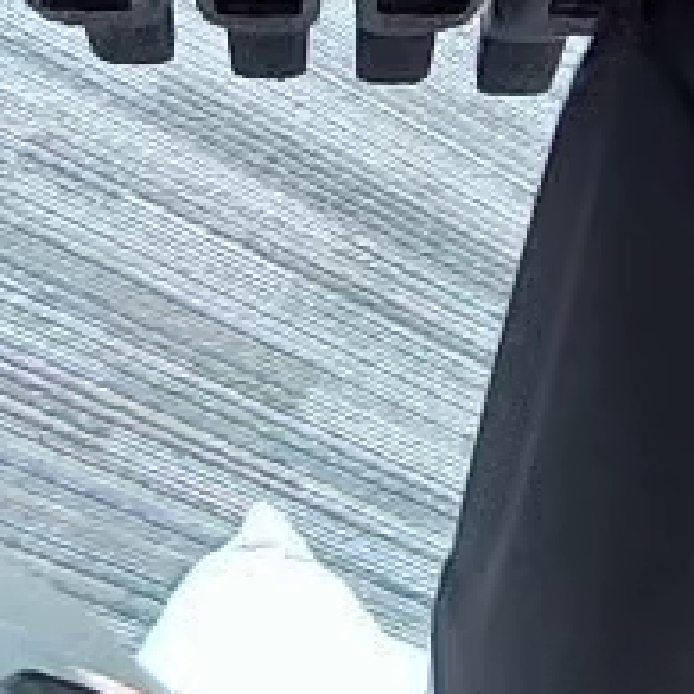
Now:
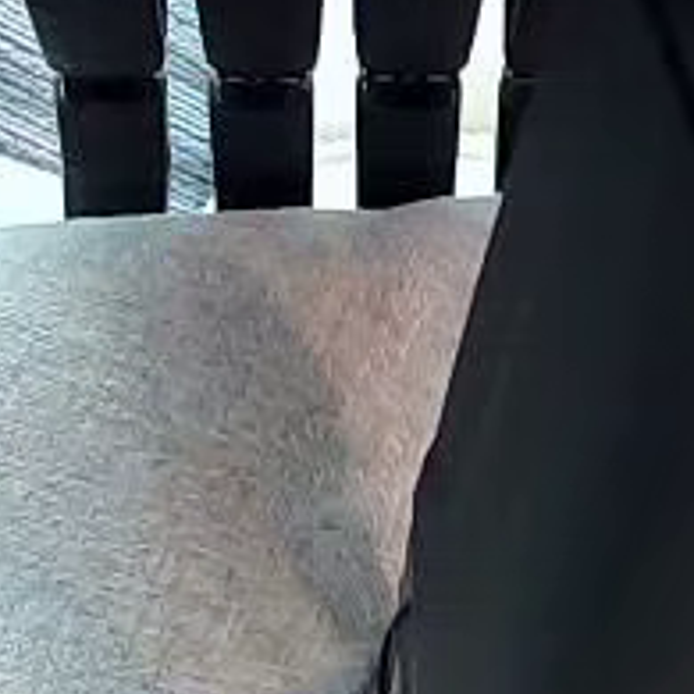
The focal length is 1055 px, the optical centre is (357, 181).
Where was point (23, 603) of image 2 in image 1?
out of view
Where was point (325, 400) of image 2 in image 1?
out of view
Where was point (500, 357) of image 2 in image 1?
on the gripper
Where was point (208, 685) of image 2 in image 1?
out of view
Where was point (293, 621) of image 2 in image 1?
out of view
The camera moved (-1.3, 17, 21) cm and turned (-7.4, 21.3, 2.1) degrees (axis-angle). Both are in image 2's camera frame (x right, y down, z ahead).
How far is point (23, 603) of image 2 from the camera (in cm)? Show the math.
Same point in image 1: out of view, so can't triangulate
Depth ≈ 10.1 cm
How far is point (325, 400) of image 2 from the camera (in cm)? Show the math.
Same point in image 1: out of view, so can't triangulate
Depth ≈ 10.6 cm
